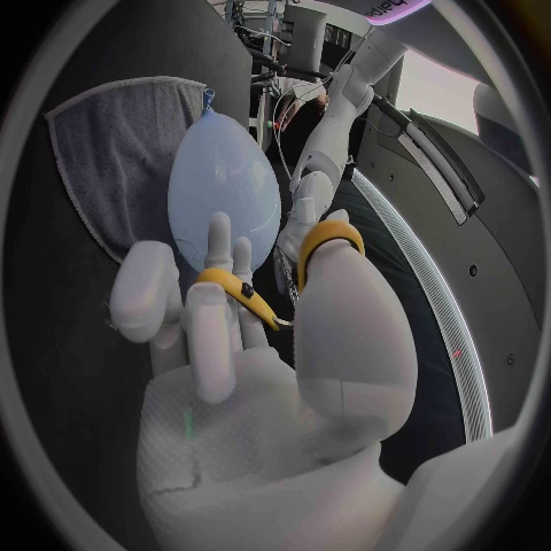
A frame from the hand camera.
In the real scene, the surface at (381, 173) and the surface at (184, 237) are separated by 102.8 in, point to point.
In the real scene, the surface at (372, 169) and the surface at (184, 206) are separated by 111.4 in, point to point.
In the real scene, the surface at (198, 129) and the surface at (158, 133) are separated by 2.8 in, point to point.
